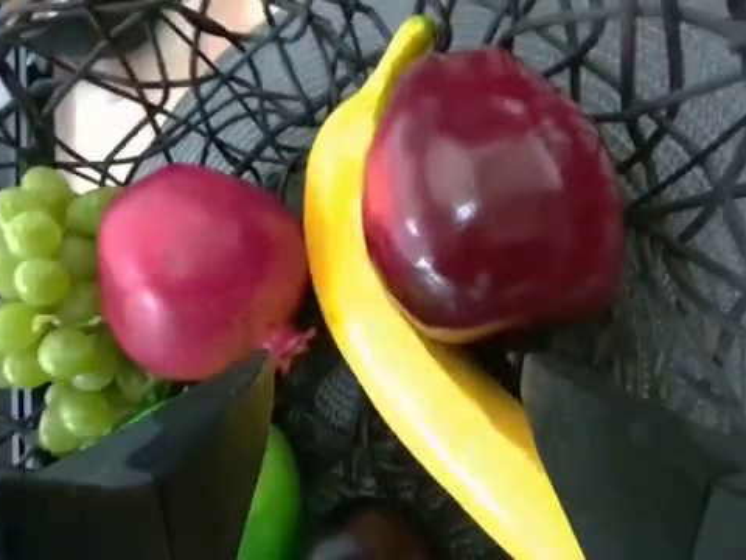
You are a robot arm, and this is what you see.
Viewing this photo on a small screen that starts at the top and scrolls down, which of the yellow banana or the dark red apple comes into view last?
[a] the yellow banana
[b] the dark red apple
a

If a printer prints this photo starting from its bottom edge, which of the dark red apple or the yellow banana gets printed first?
[a] the dark red apple
[b] the yellow banana
b

Sorting detections by x descending, would the dark red apple come before or after an object sitting exactly at the image centre?
[a] after
[b] before
b

